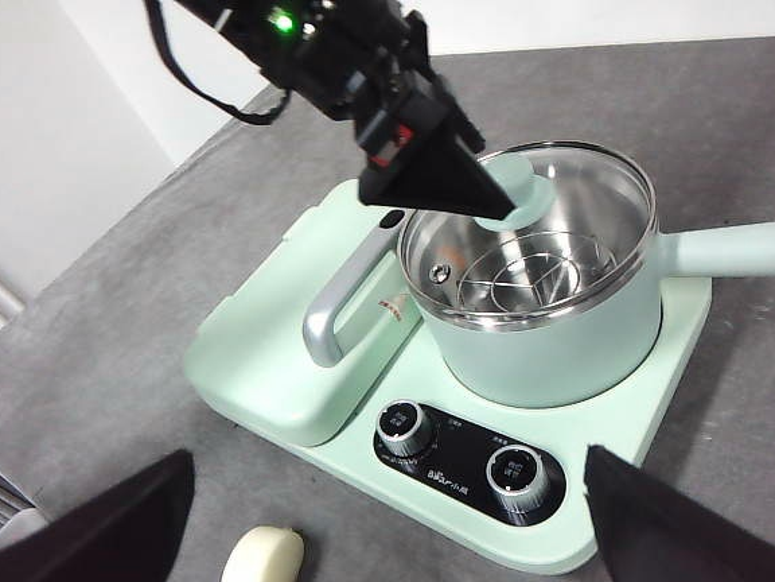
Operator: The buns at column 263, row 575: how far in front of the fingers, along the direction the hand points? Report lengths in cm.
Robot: 20.9cm or so.
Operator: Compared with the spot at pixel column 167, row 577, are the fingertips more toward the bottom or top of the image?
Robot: The fingertips are closer to the top edge than the spot at pixel column 167, row 577.
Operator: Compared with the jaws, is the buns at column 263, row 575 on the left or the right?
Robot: Easy: left.
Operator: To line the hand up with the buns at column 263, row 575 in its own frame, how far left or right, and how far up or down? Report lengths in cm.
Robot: Move the gripper 8.3cm to the left and 22.9cm down.
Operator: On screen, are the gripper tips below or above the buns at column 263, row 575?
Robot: In the picture, the gripper tips are above the buns at column 263, row 575.
